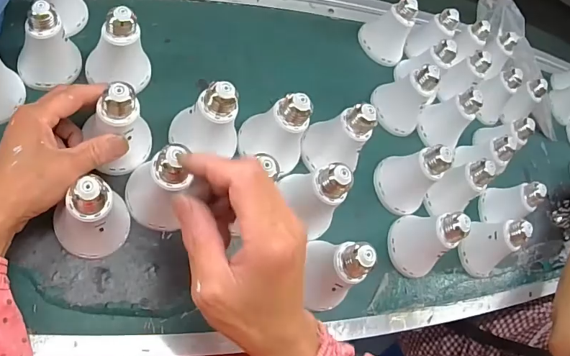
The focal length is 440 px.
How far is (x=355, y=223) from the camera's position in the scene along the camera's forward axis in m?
0.462

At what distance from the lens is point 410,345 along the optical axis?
81.8 centimetres

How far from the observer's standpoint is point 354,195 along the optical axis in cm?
47.2

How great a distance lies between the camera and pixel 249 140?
1.362 feet

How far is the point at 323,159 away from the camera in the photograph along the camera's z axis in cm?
43.5

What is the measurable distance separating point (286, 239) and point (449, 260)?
31.4 centimetres

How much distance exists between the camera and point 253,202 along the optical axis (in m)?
0.243

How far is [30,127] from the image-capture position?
28.6 centimetres

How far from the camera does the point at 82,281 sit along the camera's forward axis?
1.082 ft

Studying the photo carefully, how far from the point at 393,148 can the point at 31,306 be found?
0.410 m

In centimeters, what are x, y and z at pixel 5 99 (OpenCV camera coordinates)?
(-24.9, -7.5, 33.9)

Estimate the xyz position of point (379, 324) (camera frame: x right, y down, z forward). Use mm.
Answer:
(103, 142, 423)

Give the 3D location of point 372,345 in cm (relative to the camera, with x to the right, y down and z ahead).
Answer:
(21.8, 36.3, 93.9)

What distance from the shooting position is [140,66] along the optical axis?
15.73 inches
